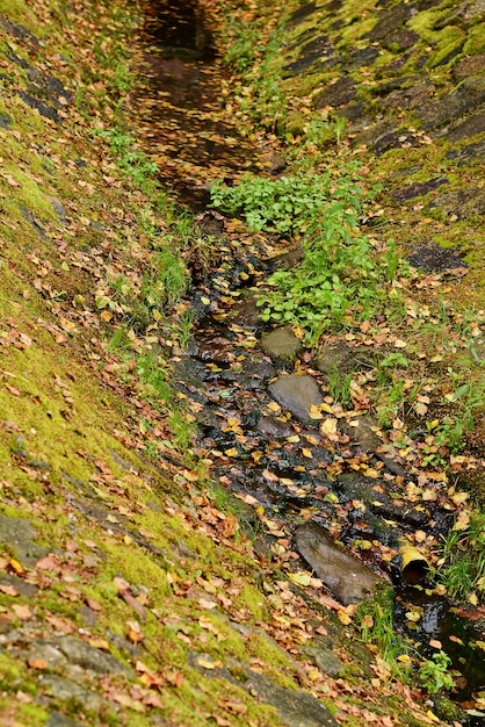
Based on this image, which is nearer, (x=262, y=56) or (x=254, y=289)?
(x=254, y=289)

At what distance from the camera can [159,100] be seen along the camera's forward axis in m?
10.8

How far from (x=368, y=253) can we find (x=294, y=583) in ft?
12.7

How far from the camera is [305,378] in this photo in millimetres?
6133

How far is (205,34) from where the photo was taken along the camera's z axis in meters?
14.2

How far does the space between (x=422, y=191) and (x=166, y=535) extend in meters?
5.66

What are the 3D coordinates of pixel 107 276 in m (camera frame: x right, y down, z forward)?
(-1.23, -0.79, 6.08)

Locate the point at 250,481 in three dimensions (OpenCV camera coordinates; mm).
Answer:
(58, 911, 5164)

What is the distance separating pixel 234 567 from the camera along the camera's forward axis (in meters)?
3.90

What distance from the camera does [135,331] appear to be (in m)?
6.04

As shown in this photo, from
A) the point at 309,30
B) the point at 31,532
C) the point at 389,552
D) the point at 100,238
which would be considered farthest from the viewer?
the point at 309,30

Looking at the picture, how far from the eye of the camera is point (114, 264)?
20.9 ft

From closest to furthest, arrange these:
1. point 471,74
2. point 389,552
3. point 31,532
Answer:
point 31,532 → point 389,552 → point 471,74

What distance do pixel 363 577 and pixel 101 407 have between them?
7.05ft

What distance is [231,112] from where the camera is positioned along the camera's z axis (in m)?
10.9

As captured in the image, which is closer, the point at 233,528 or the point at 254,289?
the point at 233,528

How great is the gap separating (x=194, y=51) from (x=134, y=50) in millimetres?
1338

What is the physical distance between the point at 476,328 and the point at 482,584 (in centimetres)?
236

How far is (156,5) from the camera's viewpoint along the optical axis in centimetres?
1556

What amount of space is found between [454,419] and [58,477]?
11.3ft

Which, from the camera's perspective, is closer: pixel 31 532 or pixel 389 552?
pixel 31 532

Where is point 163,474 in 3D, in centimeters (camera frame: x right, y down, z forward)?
(-52, 73, 438)

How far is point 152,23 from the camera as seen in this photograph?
46.5ft
